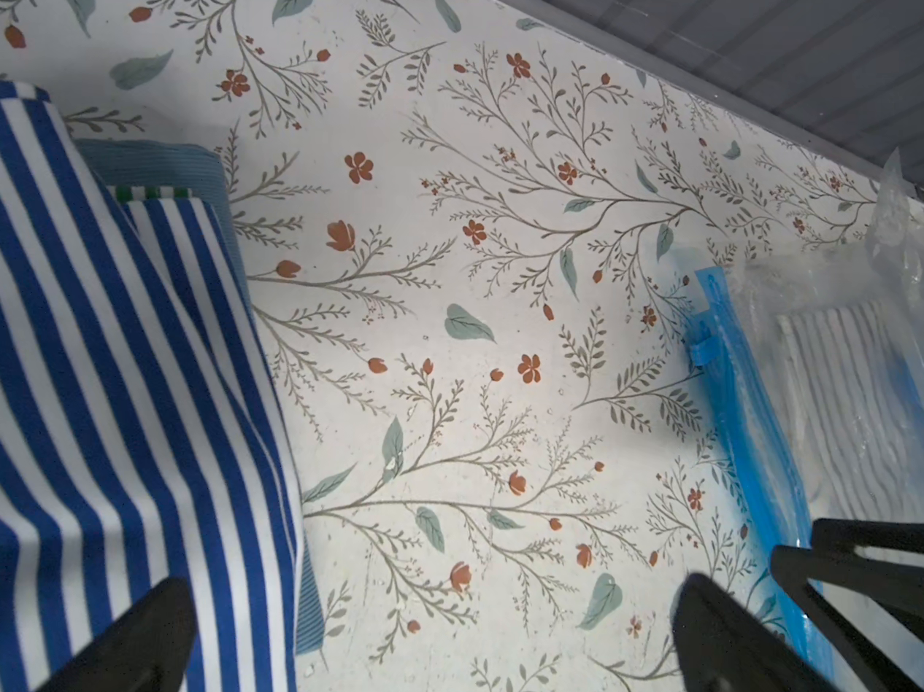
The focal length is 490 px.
From the jaws, how far left or right is the blue-and-white striped garment located at (11, 440)? Spell it out. Answer: One hundred nineteen millimetres to the left
How much farther forward along the gripper's pointing direction is the blue-and-white striped garment located at (11, 440) than the fingertips? Spell it out. Answer: Forty-eight millimetres
